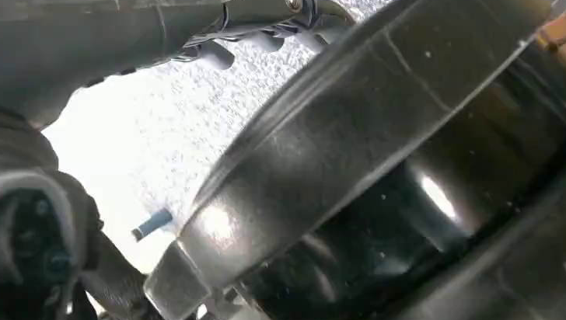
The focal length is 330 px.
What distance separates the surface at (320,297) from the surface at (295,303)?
0.7 centimetres
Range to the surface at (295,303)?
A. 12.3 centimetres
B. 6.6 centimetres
B. 6.6 centimetres
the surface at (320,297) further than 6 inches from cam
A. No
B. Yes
A. No
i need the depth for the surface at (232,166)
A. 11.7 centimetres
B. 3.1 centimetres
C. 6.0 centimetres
C. 6.0 centimetres
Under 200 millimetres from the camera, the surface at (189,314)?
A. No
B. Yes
B. Yes
